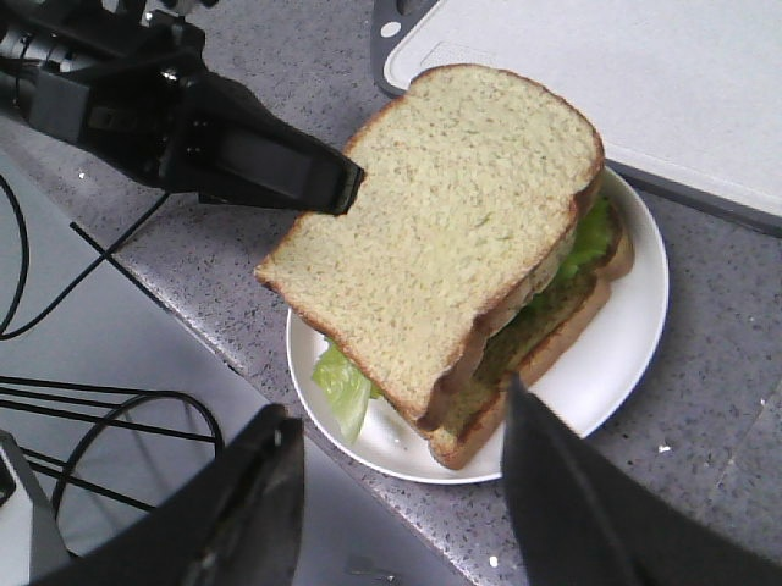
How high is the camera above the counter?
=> The camera is at 25.9 cm.
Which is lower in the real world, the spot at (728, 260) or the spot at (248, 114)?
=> It's the spot at (728, 260).
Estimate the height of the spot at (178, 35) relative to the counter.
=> Its height is 13.7 cm.
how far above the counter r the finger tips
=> The tips are 15.1 cm up.
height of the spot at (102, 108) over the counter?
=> It's 16.2 cm up.
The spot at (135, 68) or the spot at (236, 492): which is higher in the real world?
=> It's the spot at (236, 492).
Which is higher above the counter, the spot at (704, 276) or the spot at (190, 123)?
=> The spot at (190, 123) is higher.
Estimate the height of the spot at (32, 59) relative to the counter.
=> It's 16.9 cm up.
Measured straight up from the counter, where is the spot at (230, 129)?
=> Its height is 12.4 cm.
